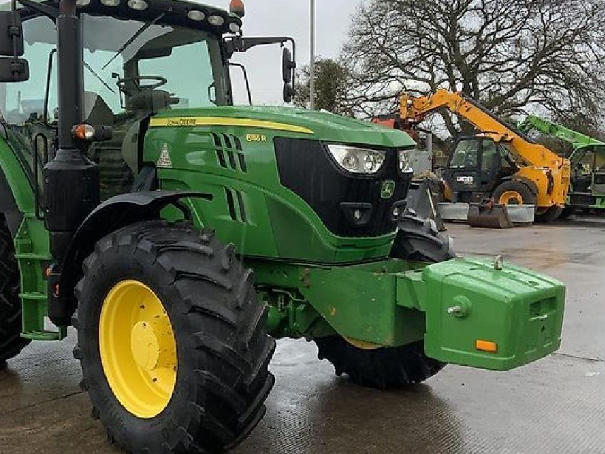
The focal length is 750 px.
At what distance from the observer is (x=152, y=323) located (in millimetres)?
3542

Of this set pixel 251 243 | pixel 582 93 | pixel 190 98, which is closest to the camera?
pixel 251 243

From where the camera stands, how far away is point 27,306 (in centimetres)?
439

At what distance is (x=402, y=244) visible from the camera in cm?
429

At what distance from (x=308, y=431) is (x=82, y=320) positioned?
1.32 metres

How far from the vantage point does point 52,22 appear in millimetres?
4354

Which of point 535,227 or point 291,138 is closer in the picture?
point 291,138

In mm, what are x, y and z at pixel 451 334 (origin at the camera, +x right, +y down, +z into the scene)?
(640, 462, 3279)

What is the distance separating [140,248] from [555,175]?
50.4 ft

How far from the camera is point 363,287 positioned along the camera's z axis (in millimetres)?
3547

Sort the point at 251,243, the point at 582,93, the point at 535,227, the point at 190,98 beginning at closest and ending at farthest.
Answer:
the point at 251,243
the point at 190,98
the point at 535,227
the point at 582,93

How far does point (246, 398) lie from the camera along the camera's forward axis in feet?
10.5

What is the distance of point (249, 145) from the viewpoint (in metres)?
3.70

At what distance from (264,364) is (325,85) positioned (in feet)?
86.8

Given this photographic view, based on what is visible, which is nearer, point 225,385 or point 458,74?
point 225,385

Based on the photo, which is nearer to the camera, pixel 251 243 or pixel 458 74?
pixel 251 243

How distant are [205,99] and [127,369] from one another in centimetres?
190

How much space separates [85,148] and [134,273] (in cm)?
103

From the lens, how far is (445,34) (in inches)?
1092

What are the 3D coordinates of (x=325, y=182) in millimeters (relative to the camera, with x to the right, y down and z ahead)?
(111, -214, 3597)

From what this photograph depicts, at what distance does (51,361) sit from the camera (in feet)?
16.8

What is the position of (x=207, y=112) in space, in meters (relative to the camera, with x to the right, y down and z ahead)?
(-0.50, -0.60, 3.90)

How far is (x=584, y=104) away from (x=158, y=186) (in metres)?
25.3
